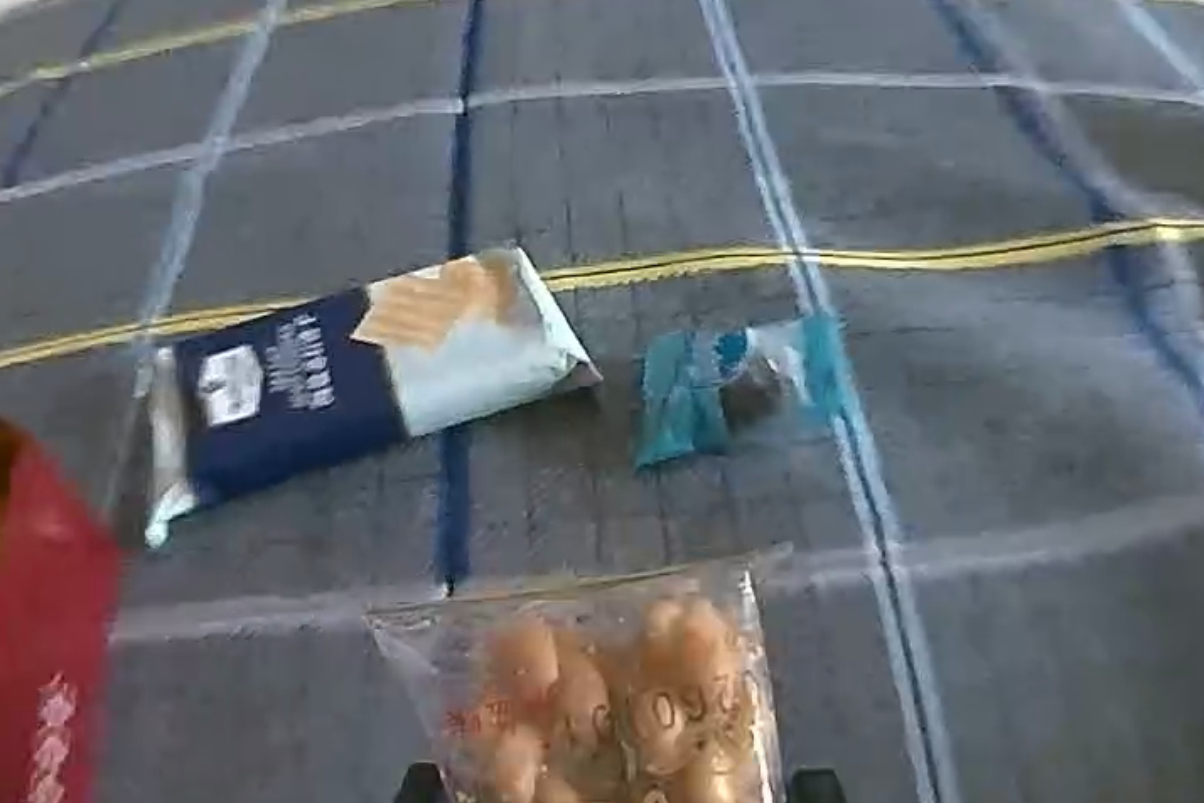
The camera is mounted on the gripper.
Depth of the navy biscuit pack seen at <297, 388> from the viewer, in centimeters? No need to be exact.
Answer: 27 centimeters.
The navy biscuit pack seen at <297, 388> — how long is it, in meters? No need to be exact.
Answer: 0.12 meters.
